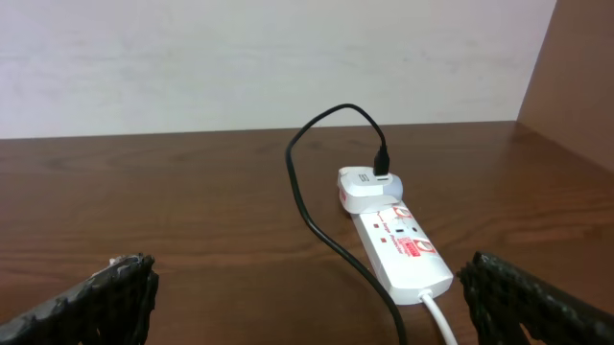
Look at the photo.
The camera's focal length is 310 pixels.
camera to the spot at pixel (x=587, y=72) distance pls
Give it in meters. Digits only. 0.519
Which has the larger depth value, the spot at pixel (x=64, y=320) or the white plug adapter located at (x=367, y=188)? white plug adapter located at (x=367, y=188)
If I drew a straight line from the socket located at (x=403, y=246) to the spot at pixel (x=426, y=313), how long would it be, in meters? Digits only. 0.061
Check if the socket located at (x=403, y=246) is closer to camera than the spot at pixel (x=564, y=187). yes
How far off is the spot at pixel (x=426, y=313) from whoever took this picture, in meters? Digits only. 0.265
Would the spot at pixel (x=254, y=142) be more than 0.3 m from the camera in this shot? yes
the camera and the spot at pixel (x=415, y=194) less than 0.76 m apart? yes
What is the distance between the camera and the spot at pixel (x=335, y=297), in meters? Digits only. 0.279
